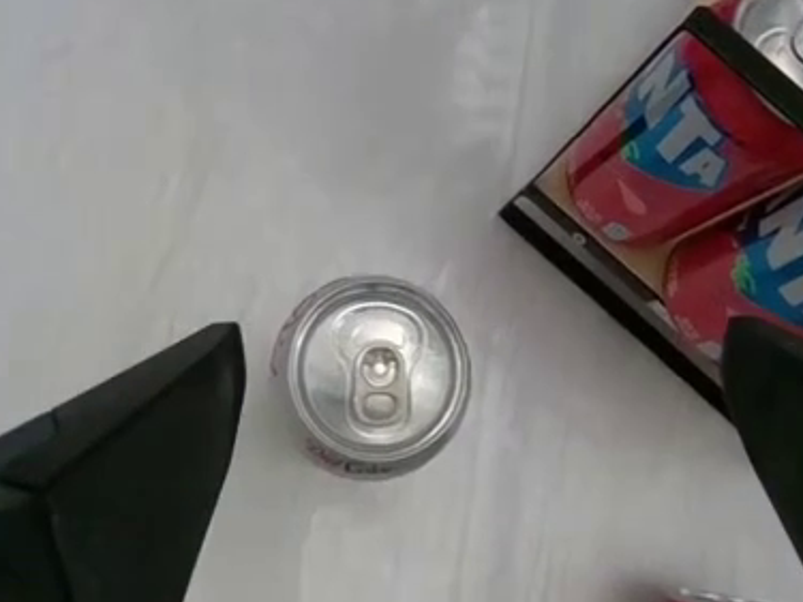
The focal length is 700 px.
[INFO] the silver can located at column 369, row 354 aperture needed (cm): 5.6
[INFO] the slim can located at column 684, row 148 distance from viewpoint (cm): 23.9
